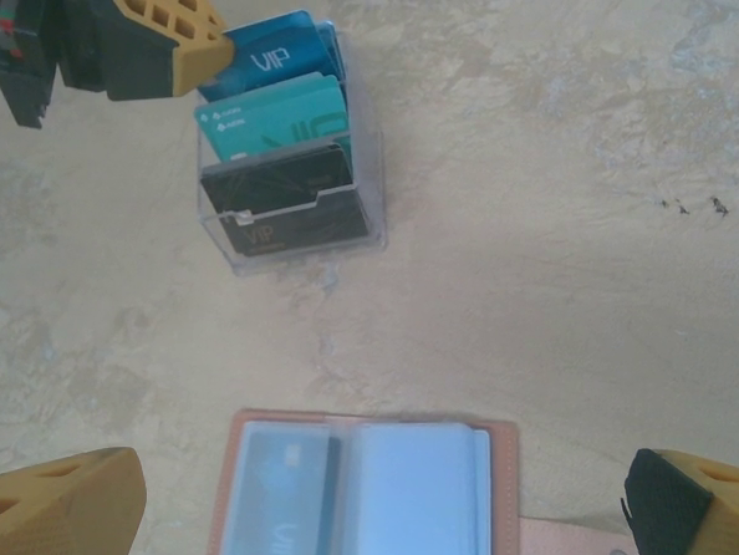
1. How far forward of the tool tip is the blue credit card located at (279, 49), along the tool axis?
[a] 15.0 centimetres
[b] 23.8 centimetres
[b] 23.8 centimetres
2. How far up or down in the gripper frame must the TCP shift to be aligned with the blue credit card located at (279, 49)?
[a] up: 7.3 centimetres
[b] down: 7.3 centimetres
[a] up: 7.3 centimetres
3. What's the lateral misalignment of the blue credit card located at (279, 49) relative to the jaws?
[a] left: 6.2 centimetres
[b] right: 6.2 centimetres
[a] left: 6.2 centimetres
